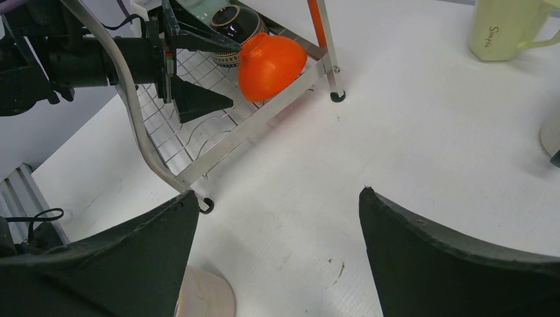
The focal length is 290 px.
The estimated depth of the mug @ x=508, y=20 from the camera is 333mm.
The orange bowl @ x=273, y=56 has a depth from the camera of 381mm.
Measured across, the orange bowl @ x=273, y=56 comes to 98mm.
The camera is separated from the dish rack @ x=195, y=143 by 493mm.
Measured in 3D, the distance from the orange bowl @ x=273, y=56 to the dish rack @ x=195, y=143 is 209mm.
